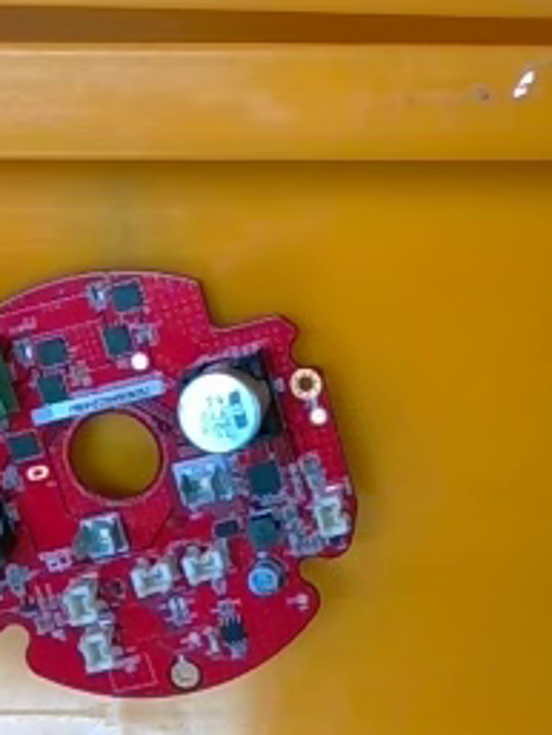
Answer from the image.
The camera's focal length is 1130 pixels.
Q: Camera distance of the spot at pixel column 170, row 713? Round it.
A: The spot at pixel column 170, row 713 sits about 26 centimeters away.
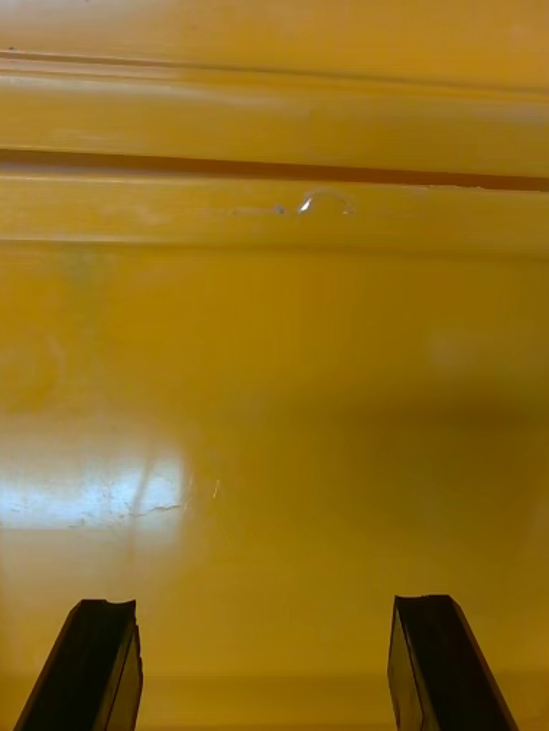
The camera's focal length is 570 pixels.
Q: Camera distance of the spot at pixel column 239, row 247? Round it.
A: The spot at pixel column 239, row 247 sits about 13 centimeters away.
